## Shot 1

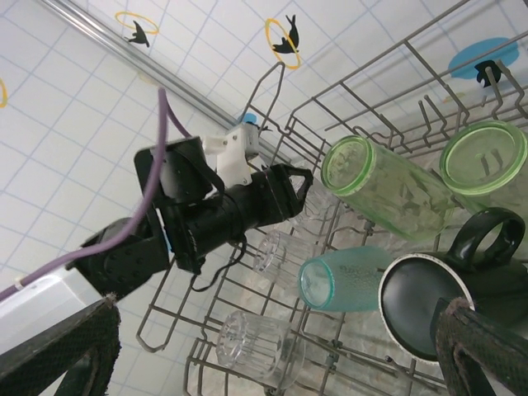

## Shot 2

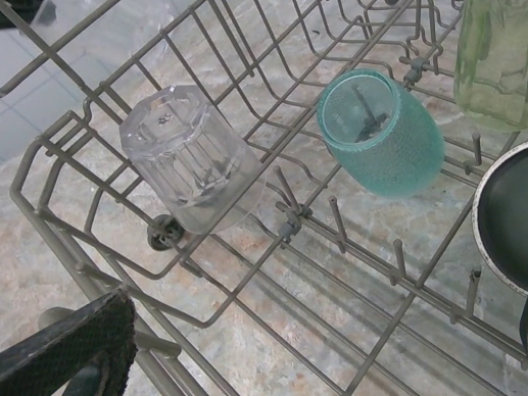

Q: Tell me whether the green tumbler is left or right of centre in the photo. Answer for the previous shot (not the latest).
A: right
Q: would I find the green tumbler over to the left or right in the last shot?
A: right
